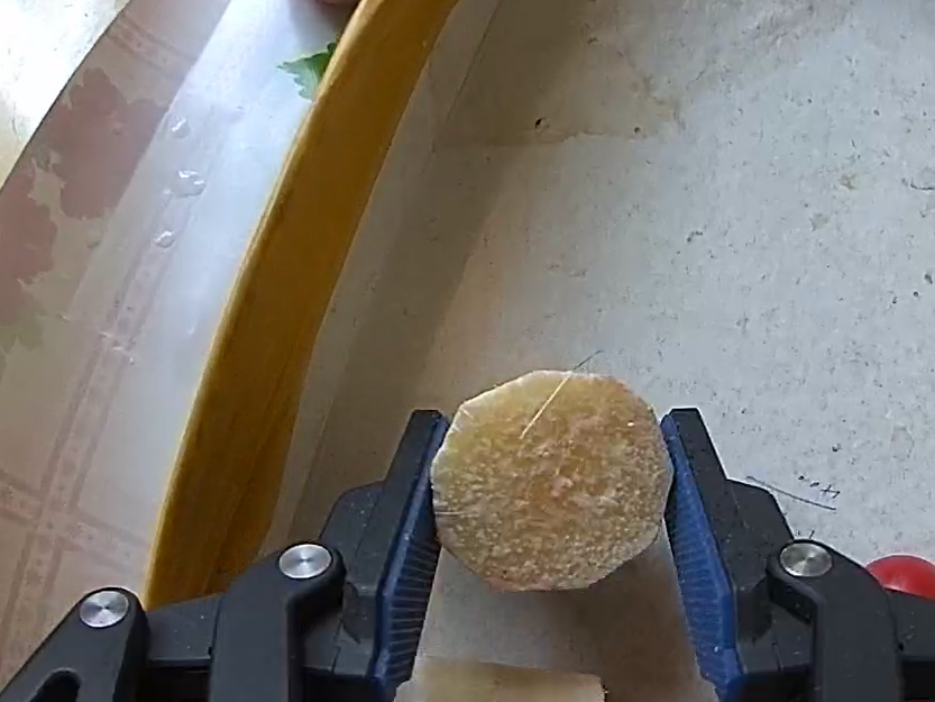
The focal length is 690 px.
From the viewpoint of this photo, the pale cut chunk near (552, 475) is 0.09 m away.
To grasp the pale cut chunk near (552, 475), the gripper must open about 0.03 m.
